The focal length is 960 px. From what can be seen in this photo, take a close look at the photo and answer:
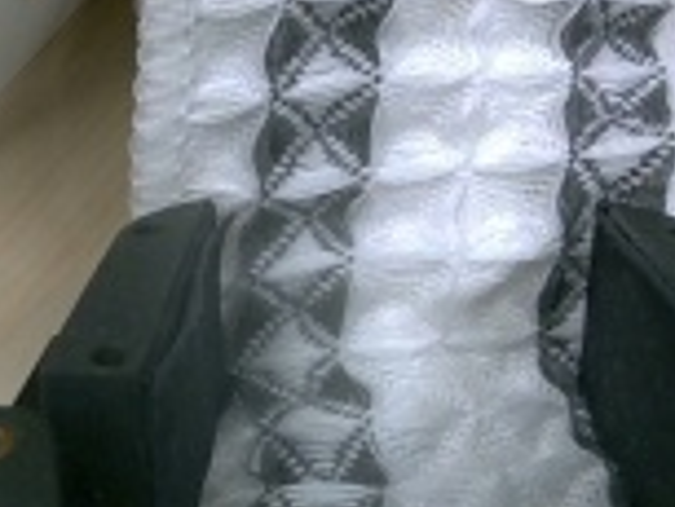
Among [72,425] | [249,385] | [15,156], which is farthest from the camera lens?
[15,156]

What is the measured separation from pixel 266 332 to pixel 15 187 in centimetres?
4.5

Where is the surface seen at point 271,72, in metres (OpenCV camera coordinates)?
(-0.007, -0.019, 0.100)

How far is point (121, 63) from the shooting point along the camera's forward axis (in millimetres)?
129

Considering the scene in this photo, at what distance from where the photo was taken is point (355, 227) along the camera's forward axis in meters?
0.098

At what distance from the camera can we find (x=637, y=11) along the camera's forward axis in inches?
4.35

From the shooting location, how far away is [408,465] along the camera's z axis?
0.282 ft

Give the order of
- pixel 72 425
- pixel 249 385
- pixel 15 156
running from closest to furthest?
1. pixel 72 425
2. pixel 249 385
3. pixel 15 156

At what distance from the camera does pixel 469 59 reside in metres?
0.104

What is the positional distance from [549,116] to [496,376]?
1.14 inches

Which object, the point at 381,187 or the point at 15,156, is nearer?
the point at 381,187

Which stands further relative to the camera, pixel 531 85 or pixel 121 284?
pixel 531 85

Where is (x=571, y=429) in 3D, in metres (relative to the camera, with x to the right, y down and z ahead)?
(0.022, 0.017, 0.092)

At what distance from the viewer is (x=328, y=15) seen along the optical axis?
0.333 ft

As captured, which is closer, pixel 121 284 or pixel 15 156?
pixel 121 284

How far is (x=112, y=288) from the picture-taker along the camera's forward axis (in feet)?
0.262

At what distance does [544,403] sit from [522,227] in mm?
18

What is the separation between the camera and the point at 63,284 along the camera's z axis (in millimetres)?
114

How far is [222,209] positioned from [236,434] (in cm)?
2.3

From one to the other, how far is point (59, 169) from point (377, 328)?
0.165 ft

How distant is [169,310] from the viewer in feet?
0.251

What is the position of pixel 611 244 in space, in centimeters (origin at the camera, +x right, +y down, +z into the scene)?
(2.6, -0.1, 9.0)

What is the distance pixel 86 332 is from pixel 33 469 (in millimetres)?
13
